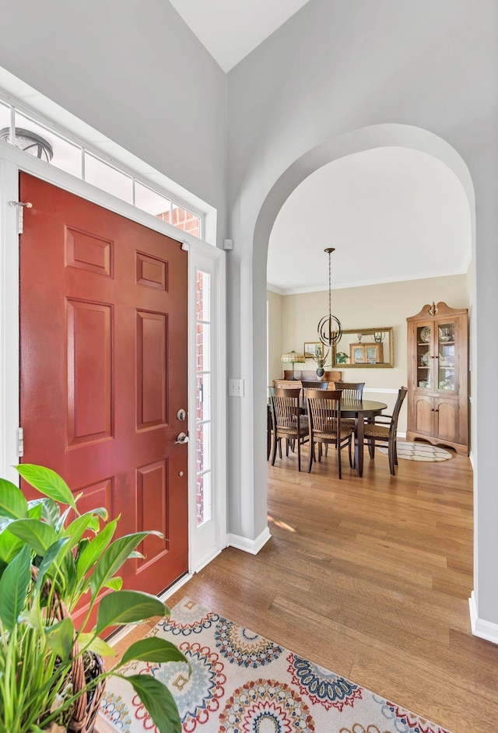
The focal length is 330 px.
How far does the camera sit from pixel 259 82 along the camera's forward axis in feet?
7.19

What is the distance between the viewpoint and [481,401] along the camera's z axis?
5.16 ft

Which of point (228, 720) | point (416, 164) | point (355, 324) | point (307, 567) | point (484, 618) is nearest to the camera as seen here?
point (228, 720)

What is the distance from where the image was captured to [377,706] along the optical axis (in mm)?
1250

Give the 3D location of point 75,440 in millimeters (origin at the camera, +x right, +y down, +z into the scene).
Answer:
(-729, 308, 1377)

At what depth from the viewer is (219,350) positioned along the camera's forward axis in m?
2.21

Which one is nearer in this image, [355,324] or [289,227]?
[289,227]

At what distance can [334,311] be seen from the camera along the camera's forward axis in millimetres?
6406

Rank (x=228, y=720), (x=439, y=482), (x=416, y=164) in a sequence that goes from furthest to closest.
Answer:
(x=439, y=482)
(x=416, y=164)
(x=228, y=720)

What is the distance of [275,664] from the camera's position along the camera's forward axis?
1.42 m

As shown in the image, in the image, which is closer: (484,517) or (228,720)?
(228,720)

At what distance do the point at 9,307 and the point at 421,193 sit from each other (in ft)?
11.2

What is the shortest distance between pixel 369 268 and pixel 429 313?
1.19 metres

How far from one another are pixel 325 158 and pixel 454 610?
268cm

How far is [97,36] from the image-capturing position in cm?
141

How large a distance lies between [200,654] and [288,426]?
2.82 m

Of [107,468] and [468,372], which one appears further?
[468,372]

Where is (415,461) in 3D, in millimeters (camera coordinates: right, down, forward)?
(2168, 1244, 4285)

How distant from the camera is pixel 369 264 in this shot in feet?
17.1

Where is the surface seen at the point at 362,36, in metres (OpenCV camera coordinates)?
(0.64, -1.84, 1.84)

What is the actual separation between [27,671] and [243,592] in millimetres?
1474

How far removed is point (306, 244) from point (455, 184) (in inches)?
72.8

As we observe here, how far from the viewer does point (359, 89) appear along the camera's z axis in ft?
5.99
